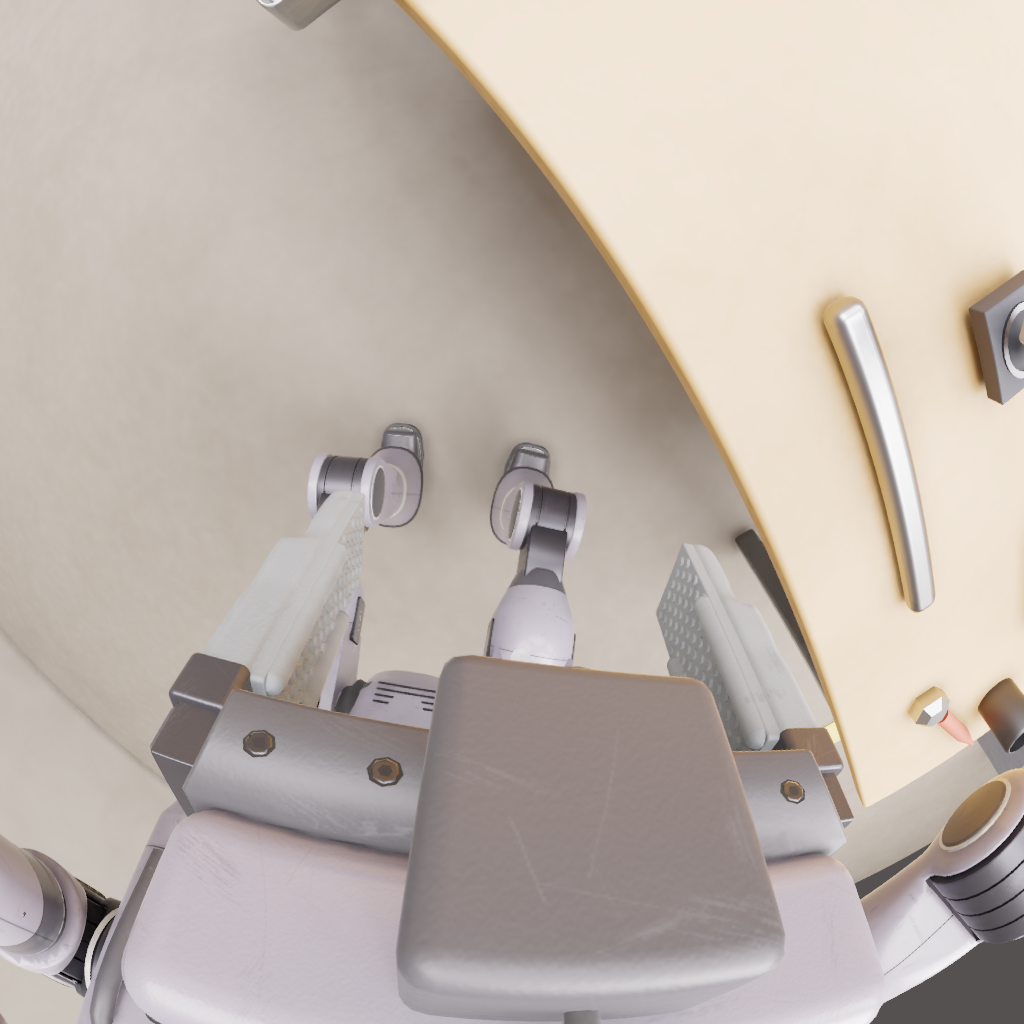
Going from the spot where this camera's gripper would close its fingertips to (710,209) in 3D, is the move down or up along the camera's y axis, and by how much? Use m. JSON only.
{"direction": "up", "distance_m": 0.214}

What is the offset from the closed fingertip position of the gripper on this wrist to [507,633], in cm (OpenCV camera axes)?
(-0.8, 14.4, 51.5)

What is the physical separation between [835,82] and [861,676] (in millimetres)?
586

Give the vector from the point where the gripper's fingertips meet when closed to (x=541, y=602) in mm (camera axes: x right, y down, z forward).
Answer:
(37, 107, 534)

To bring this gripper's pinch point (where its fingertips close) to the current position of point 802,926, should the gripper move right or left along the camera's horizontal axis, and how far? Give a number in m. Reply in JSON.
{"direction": "right", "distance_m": 0.034}

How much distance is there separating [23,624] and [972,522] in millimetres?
2976

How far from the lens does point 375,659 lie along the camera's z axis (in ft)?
5.042

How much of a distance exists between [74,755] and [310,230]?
2538 millimetres

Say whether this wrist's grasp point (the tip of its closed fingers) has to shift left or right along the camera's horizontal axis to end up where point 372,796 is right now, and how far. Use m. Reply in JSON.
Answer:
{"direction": "left", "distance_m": 0.020}

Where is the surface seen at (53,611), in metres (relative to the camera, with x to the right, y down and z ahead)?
(-1.869, 0.406, 1.541)

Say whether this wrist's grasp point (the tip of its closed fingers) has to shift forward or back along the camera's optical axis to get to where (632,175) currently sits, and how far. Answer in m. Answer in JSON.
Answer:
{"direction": "forward", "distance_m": 0.126}

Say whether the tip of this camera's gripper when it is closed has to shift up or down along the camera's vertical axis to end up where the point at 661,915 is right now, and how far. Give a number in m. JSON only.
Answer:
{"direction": "down", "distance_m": 0.017}

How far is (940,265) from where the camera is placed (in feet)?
0.946

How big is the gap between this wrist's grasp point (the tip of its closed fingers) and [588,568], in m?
1.226

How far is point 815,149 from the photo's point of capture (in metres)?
0.262

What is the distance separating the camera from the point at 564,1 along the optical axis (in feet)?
0.735

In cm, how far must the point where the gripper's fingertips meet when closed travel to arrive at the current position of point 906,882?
30.1

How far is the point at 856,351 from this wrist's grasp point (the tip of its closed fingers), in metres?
0.310

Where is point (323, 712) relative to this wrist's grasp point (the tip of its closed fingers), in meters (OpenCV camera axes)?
(-0.029, 0.015, -0.090)

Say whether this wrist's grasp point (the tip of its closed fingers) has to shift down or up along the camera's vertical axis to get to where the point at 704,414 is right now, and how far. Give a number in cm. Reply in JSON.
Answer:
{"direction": "up", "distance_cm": 8.7}
